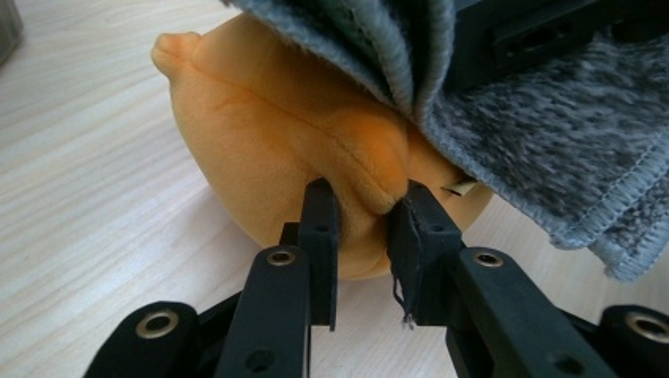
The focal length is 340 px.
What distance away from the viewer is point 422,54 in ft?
0.265

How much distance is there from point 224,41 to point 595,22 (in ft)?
0.313

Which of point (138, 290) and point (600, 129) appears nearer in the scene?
point (600, 129)

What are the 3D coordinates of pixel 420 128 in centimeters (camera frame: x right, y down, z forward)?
(2.4, -1.6, 9.4)

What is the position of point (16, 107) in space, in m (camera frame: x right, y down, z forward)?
(-0.169, -0.043, 0.182)

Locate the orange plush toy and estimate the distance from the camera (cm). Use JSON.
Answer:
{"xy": [300, 148], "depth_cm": 9.6}

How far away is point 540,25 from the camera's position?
71mm

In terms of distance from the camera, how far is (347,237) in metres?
0.095

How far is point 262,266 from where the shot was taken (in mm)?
69

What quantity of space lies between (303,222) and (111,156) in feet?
0.494

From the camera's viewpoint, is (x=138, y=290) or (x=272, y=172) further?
(x=138, y=290)

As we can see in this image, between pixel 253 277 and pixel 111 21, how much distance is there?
0.857 feet

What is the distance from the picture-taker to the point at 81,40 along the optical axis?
0.222m

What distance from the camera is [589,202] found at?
0.249 ft

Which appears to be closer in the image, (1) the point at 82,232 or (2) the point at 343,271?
(2) the point at 343,271

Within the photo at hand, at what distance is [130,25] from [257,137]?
21.3cm

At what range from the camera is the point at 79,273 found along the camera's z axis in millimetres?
144

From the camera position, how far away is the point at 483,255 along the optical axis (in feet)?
0.238
